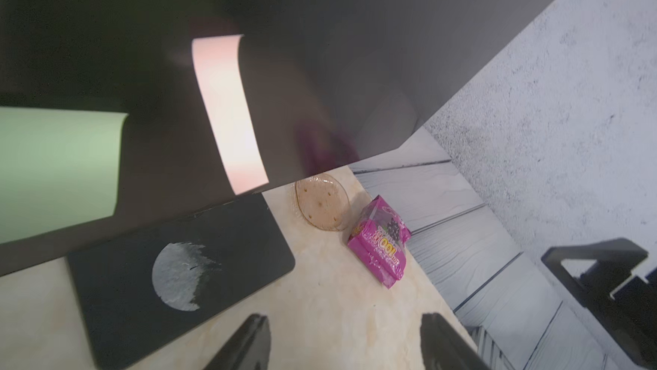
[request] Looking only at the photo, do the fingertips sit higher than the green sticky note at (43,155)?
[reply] no
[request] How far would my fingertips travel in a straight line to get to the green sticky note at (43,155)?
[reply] 12.9 cm
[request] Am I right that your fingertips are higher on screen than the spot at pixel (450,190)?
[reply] no
